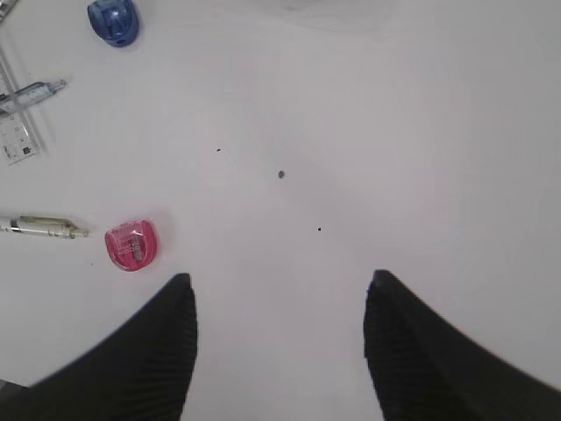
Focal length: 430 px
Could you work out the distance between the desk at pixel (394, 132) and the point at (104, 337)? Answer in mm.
308 mm.
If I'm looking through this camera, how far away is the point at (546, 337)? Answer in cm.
37.2 cm.
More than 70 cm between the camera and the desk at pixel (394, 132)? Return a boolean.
False
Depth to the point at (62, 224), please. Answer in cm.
37.0 cm.
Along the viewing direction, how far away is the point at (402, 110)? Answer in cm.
37.7 cm.
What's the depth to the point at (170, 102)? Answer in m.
0.379 m.
